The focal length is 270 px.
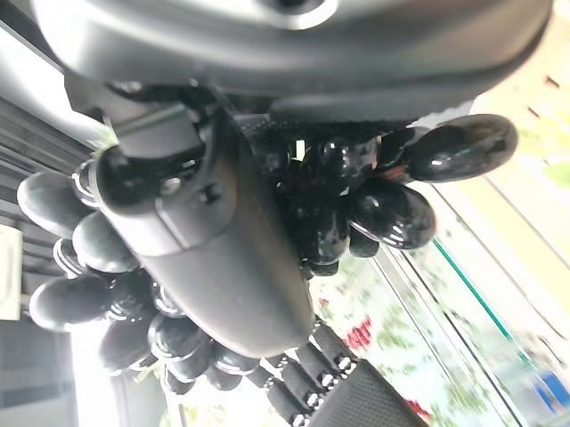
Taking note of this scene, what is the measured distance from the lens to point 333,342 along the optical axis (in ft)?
0.764

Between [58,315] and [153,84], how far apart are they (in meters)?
0.093

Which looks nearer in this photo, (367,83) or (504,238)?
(367,83)

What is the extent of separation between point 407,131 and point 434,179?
2.0 cm

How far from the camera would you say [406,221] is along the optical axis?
0.085 metres

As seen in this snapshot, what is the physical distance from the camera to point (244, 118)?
0.066 metres

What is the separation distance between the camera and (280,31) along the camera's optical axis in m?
0.039

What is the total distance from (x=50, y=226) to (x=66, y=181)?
1.7 centimetres

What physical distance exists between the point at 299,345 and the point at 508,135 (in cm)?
9.7

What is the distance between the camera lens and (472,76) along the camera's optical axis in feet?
0.153

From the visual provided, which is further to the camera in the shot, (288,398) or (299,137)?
(288,398)

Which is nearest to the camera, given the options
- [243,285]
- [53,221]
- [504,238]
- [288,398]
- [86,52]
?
[86,52]

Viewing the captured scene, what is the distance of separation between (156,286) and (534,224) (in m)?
0.638

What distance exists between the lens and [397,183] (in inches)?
3.63

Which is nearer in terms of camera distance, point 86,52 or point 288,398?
point 86,52

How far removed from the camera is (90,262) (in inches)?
3.57

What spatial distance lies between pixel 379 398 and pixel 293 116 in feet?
0.739

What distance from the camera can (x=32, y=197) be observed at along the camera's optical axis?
0.303 feet

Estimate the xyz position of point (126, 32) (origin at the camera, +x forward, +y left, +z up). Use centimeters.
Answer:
(3.8, 2.2, 2.7)

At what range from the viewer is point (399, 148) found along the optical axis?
0.310ft

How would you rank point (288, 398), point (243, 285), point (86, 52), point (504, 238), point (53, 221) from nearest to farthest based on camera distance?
point (86, 52) → point (243, 285) → point (53, 221) → point (288, 398) → point (504, 238)

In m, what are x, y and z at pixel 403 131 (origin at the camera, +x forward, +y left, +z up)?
(0.095, -0.043, 0.032)

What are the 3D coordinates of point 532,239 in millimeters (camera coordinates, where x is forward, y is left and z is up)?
(479, -458, -35)
